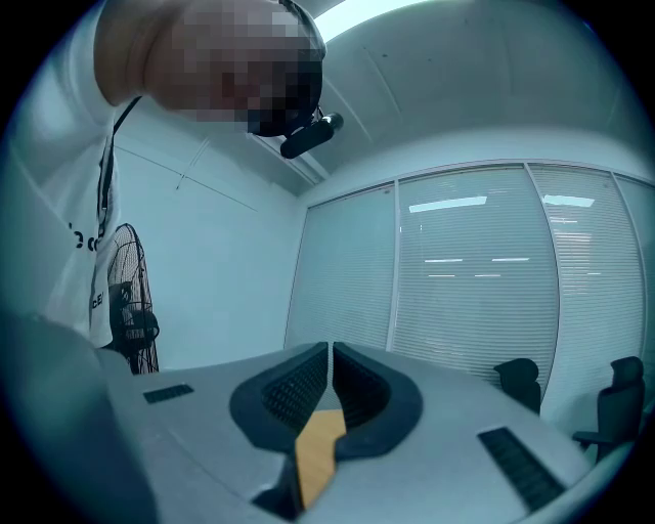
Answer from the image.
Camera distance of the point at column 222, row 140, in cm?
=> 122.0 cm
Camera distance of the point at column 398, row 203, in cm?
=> 114.0 cm
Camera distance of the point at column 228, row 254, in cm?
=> 131.6 cm
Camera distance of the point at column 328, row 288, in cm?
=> 136.9 cm
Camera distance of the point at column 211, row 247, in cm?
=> 119.9 cm
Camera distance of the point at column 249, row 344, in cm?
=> 136.1 cm
